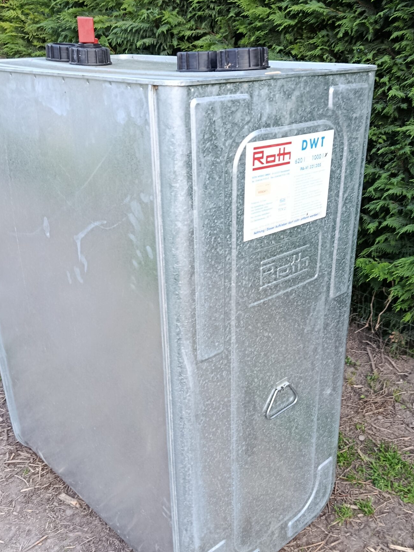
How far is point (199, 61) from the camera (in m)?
1.447
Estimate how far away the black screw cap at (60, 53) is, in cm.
186.9
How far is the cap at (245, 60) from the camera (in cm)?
134.7
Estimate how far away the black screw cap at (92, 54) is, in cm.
173.0
